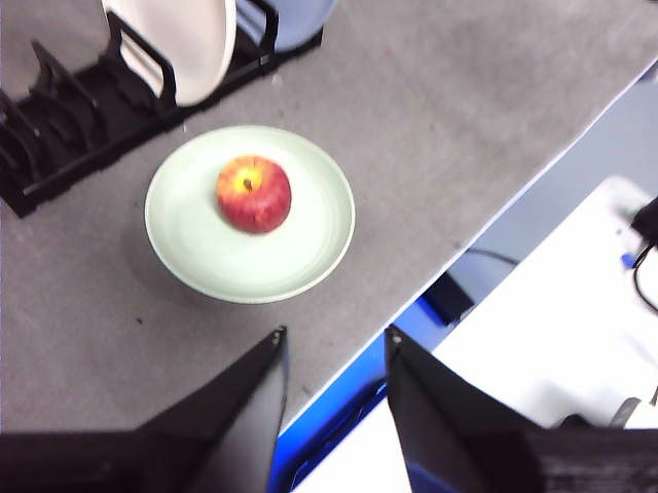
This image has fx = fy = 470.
Question: To move the green plate at <229, 264> off the picture by the shortest route, should it be slid right or left?
Answer: left

Question: Which would less easily pass through a narrow gap, the apple or the green plate at <229, 264>?
Answer: the green plate

Question: To spot the green plate at <229, 264> near the beginning of an edge-to-edge sweep of the photo, should the sweep begin at the right or left edge?
Answer: left

Question: If a sorter got both items wrong, which would it have put in the 'large' bin: the apple or the green plate at <229, 264>?
Answer: the apple

